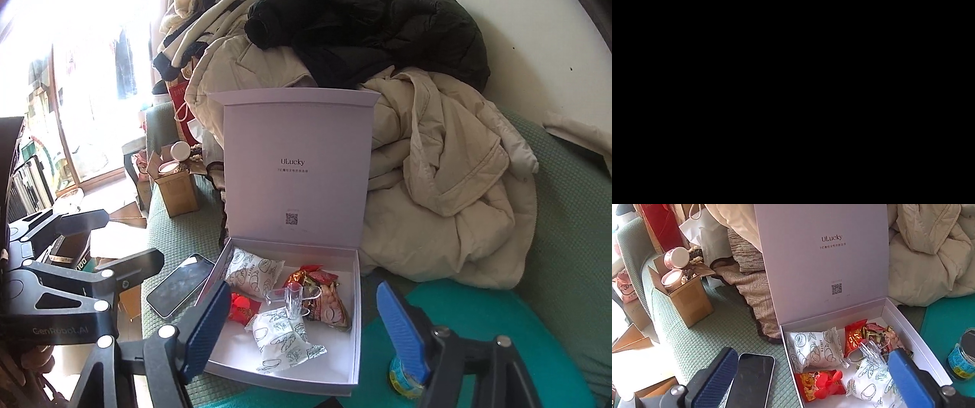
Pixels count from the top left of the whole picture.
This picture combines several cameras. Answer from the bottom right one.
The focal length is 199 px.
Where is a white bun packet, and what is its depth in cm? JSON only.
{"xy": [814, 348], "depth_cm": 30.8}
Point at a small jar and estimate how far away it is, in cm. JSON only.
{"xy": [961, 359], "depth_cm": 25.7}
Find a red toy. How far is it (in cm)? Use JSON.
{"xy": [829, 381], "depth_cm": 26.5}
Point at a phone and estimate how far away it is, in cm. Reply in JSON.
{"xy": [749, 391], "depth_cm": 29.0}
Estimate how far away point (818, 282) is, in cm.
33.2
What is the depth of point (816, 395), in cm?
26.2
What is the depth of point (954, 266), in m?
0.386
